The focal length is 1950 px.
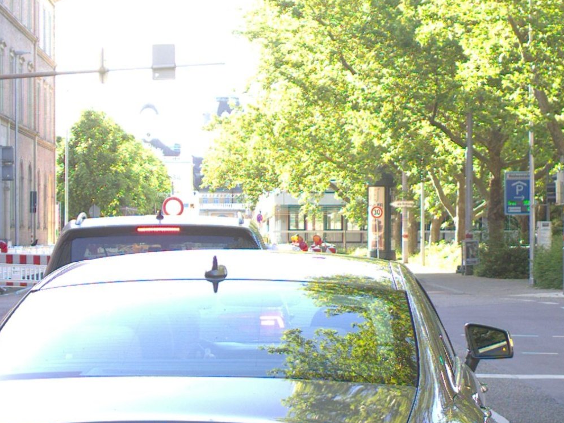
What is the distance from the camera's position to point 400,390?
5.52 metres

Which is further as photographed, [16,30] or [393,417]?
[16,30]

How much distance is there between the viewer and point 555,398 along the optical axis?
60.7ft

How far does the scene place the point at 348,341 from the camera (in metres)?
5.97

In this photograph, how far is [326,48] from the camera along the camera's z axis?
72.0 metres

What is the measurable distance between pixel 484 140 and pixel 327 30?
37.8 feet

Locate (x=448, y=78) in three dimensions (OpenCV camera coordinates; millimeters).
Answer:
(5615, -4472, 65944)

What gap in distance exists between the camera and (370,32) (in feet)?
235

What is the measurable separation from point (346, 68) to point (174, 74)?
84.8ft

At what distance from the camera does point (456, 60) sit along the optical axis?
6583 centimetres

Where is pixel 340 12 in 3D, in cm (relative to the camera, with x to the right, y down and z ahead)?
(212, -717, 7081)

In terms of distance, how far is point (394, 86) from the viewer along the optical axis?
7546 cm

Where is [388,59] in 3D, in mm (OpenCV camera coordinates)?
(3732, -5260, 68310)

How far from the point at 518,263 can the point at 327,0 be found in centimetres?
1269

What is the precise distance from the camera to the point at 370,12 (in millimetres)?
72447

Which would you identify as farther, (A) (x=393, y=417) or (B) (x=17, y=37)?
(B) (x=17, y=37)

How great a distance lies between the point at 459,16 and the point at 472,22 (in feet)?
2.17

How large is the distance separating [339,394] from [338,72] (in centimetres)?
6893

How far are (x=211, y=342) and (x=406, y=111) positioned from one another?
72.1m

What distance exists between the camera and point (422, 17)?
66613 millimetres
